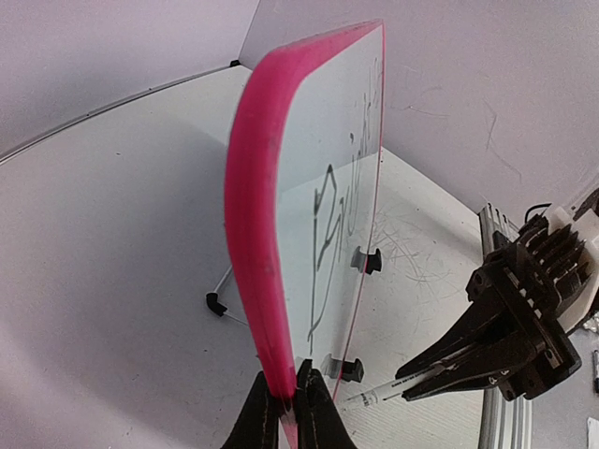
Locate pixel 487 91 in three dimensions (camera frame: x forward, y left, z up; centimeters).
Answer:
(56.3, -42.3, 27.5)

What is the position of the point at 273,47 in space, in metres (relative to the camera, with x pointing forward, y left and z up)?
(0.718, 0.044, 0.427)

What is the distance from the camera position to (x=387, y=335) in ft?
1.166

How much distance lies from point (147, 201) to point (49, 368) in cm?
22.1

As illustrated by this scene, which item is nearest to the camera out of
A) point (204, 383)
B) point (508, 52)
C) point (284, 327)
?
point (284, 327)

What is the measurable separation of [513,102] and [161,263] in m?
0.725

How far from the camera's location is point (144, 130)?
1.448ft

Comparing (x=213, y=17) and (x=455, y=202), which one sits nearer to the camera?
(x=213, y=17)

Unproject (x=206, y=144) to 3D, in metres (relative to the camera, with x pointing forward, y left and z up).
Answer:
(0.471, 0.131, 0.114)

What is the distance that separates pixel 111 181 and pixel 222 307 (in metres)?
0.213

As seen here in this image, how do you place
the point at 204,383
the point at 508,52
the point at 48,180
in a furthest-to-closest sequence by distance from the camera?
the point at 508,52
the point at 48,180
the point at 204,383

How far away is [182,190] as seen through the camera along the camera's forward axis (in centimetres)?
39.0

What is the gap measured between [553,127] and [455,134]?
0.243 metres

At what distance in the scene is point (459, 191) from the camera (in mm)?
708

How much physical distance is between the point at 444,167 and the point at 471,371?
2.103 feet

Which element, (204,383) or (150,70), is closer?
(204,383)

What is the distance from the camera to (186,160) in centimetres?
43.1

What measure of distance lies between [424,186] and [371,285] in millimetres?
356

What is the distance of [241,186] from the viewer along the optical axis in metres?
0.043

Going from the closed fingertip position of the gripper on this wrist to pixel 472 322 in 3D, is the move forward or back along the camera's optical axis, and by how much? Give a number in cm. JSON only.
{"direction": "forward", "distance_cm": 7.4}

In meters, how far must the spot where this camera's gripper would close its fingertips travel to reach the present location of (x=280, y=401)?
0.020

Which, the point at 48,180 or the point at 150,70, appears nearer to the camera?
the point at 48,180

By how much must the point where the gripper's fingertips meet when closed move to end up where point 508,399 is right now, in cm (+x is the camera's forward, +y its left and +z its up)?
(7.1, -15.4, -7.7)

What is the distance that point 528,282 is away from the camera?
13.7 centimetres

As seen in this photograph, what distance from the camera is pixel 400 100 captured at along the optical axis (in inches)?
26.09

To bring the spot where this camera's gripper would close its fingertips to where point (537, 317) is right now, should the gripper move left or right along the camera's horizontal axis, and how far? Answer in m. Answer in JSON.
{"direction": "right", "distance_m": 0.151}

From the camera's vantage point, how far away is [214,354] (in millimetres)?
270
